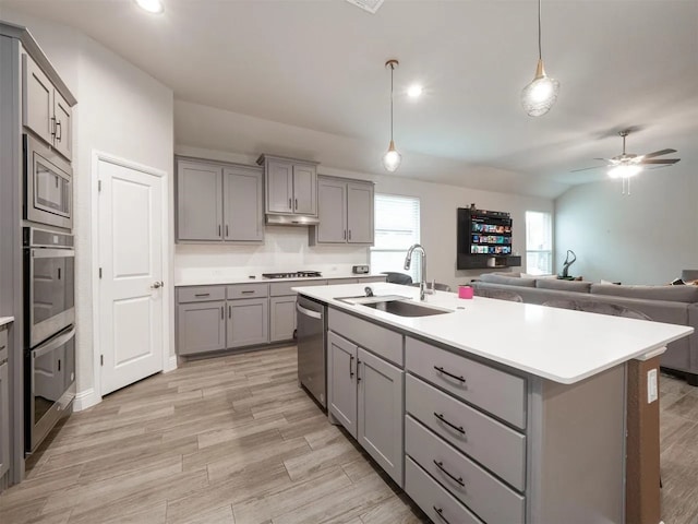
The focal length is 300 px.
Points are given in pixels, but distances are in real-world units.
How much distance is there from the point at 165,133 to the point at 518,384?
358 cm

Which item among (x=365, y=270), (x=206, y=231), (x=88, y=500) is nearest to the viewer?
(x=88, y=500)

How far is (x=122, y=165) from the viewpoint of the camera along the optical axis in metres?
2.62

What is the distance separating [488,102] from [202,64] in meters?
2.91

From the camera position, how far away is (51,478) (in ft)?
5.37

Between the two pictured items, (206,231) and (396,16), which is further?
(206,231)

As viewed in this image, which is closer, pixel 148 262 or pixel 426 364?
pixel 426 364

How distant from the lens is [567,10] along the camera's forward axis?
2.04 meters

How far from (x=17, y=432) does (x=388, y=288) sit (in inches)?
97.4

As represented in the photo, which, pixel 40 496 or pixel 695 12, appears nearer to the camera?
pixel 40 496

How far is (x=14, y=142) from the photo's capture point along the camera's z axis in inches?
61.3

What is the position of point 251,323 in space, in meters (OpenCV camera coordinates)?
(-1.20, 0.76, 3.67)

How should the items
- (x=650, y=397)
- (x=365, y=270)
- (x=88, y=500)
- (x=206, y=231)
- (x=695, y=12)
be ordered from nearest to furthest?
(x=650, y=397)
(x=88, y=500)
(x=695, y=12)
(x=206, y=231)
(x=365, y=270)

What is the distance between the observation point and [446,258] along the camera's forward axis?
20.1ft

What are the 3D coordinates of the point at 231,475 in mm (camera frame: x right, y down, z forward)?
(-661, 1202, 1682)

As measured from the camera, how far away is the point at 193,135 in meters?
3.72

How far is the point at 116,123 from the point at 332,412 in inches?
117

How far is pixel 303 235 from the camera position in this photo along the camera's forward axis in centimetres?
461

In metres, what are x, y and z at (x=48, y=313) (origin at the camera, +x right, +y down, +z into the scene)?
(-1.87, 0.32, 1.85)

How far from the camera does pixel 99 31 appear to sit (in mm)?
2281

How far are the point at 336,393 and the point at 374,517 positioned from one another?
0.74 m

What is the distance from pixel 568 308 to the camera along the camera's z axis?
2045mm

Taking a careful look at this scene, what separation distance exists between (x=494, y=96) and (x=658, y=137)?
322 cm
